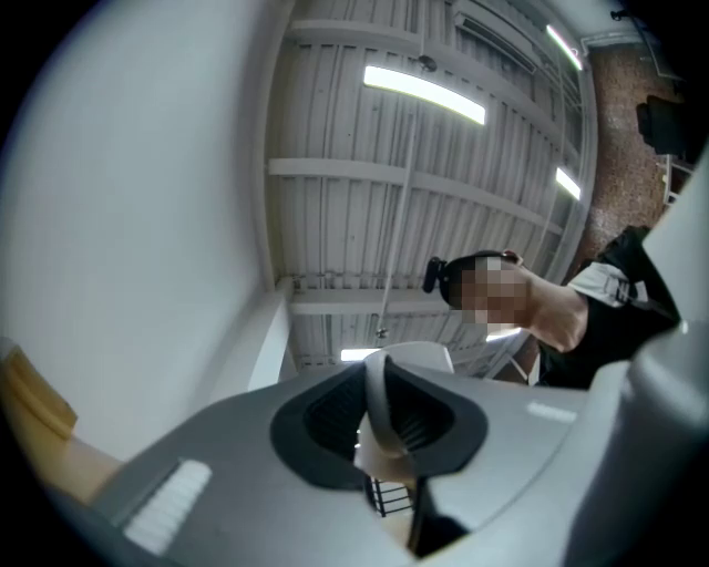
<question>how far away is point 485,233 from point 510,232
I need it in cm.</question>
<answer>Best guess: 59.8 centimeters.</answer>
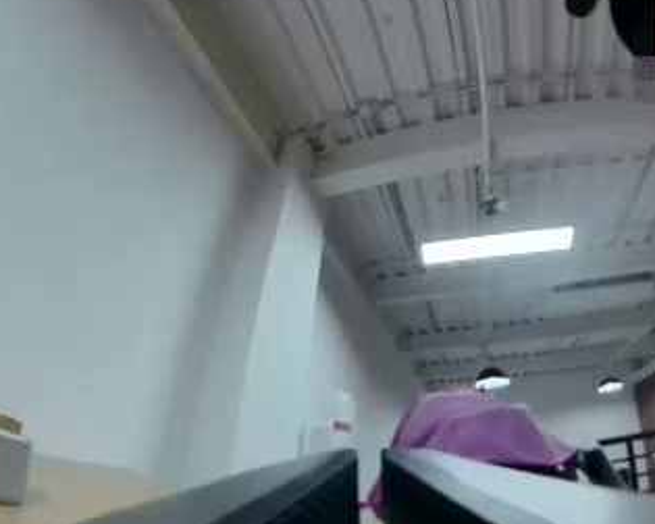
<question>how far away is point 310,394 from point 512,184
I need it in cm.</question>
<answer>Best guess: 224.1 centimeters.</answer>
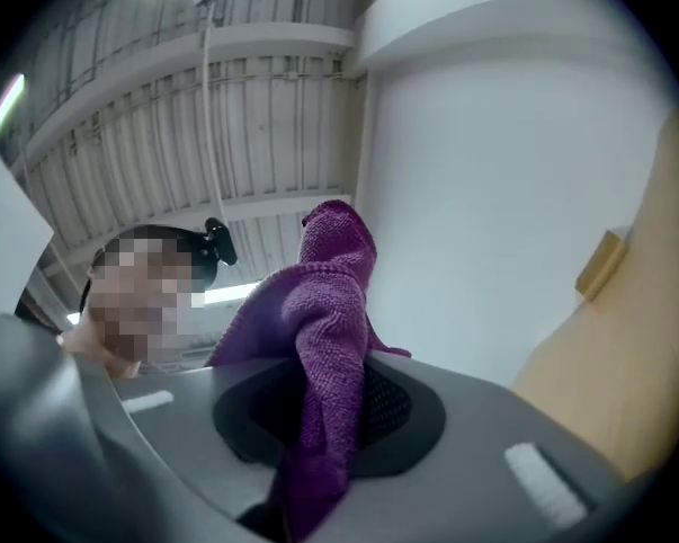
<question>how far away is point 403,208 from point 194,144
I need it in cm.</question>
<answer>Best guess: 196.3 centimeters.</answer>
